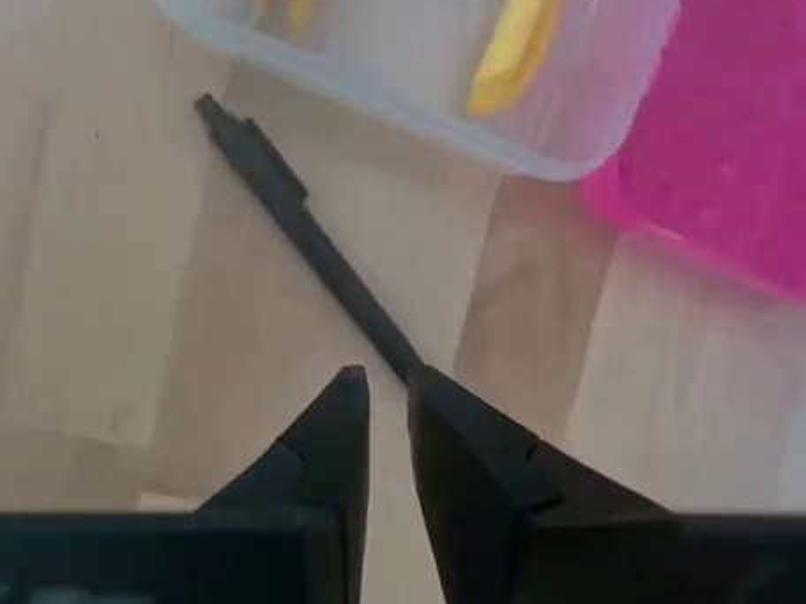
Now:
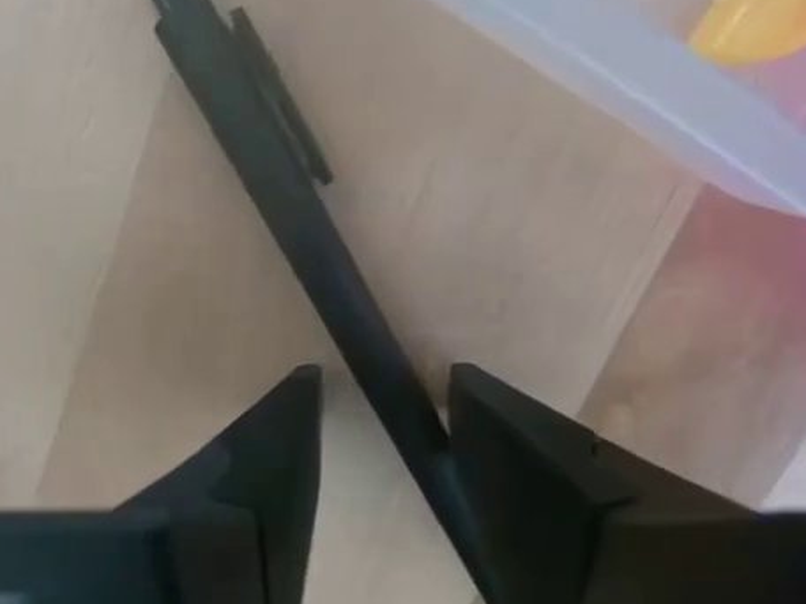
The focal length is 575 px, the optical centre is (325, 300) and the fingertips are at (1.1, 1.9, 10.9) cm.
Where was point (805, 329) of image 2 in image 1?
[576, 242]
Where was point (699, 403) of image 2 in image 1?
[531, 295]
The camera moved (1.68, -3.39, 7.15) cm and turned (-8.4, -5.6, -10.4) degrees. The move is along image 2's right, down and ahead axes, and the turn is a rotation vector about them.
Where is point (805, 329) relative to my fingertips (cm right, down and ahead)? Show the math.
Match in image 1: (576, 242)
Lens distortion: small
Without the rotation = (576, 242) rotated by (8.4, 5.6, 10.4) degrees = (667, 206)
Disparity in x = 667 − 805 = -138 px
Pixels from centre = 667 − 325 = 342 px
Depth = (focal length × move right − pixels from centre × move ahead) ÷ disparity = (575 × 1.68 − 342 × 7.15) ÷ (-138) = (966 − 2445.3) ÷ (-138) = -1479.3 ÷ (-138) = 10.7 cm
Right of the camera ≈ 9.1 cm
Down from the camera ≈ 0.6 cm
From the fingertips = (right, down, depth) − fingertips = (9.1, 0.6, 10.7) − (1.1, 1.9, 10.9) = (8.0, -1.3, -0.2) cm
Would closing now pinch that exact spot? no
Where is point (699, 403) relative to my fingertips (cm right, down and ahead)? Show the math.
Match in image 1: (531, 295)
Lens distortion: small
Without the rotation = (531, 295) rotated by (8.4, 5.6, 10.4) degrees = (604, 253)
Disparity in y = 253 − 403 = -150 px
Pixels from centre = 253 − 300 = -47 px
Depth = (focal length × move down − pixels from centre × move ahead) ÷ disparity = (575 × (-3.39) − (-47) × 7.15) ÷ (-150) = (-1949.25 − (-336.05)) ÷ (-150) = -1613.2 ÷ (-150) = 10.8 cm
Right of the camera = (x − centre x) × depth ÷ focal length = (699 − 325) × 10.8 ÷ 575 = 7.0 cm
Down from the camera = (y − centre y) × depth ÷ focal length = (403 − 300) × 10.8 ÷ 575 = 1.9 cm
From the fingertips = (right, down, depth) − fingertips = (7.0, 1.9, 10.8) − (1.1, 1.9, 10.9) = (5.9, 0.0, -0.1) cm
Would closing now pinch that exact spot? no
